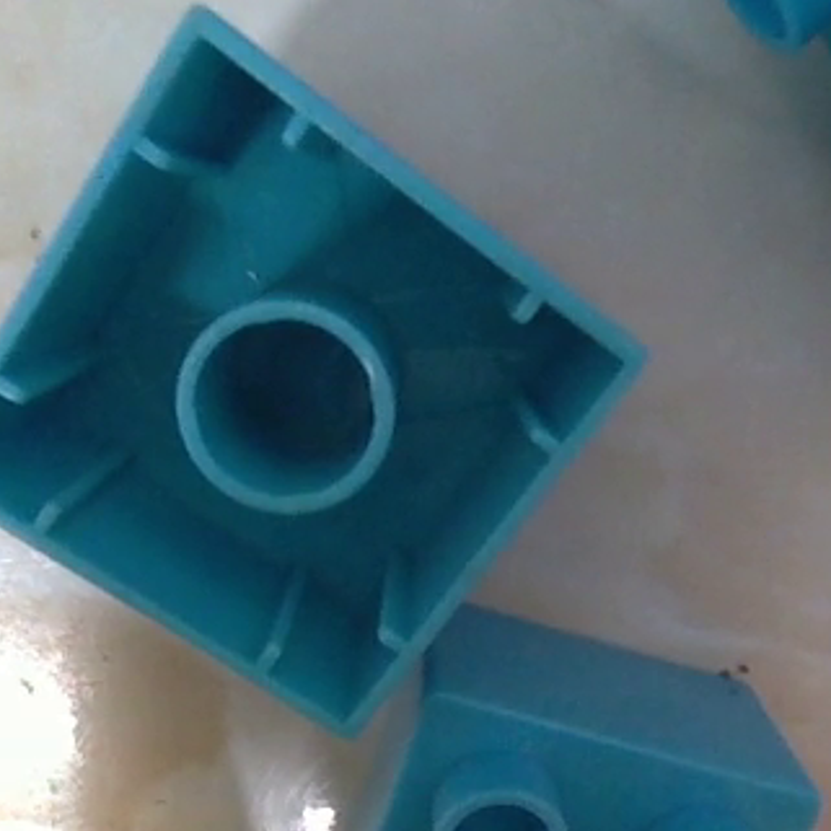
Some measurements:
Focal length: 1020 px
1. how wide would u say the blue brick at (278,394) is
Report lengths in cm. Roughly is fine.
3
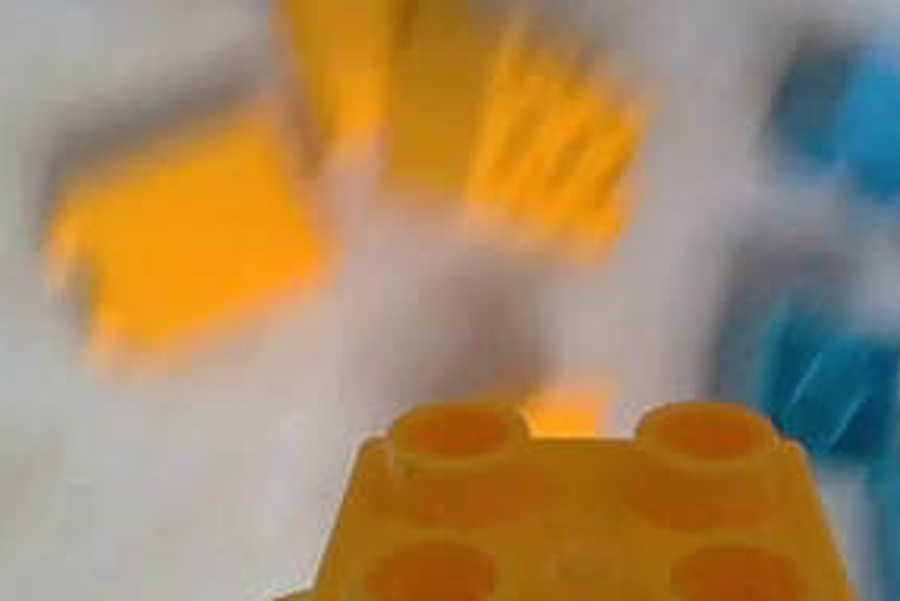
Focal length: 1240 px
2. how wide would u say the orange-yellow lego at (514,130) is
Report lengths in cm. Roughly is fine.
3
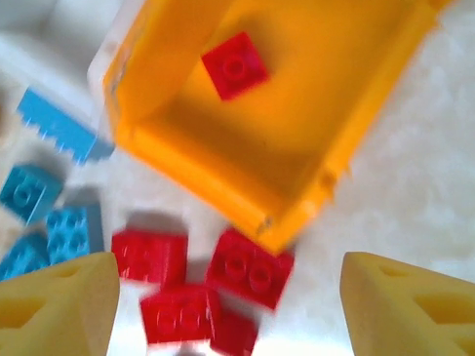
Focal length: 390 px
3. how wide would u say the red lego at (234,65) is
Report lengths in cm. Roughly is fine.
3
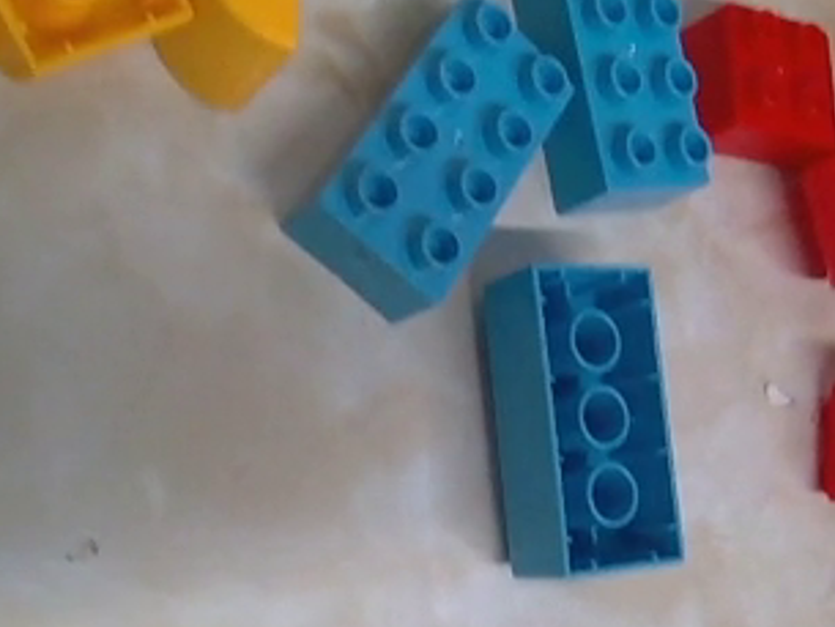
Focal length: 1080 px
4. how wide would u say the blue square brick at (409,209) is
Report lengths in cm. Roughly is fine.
3
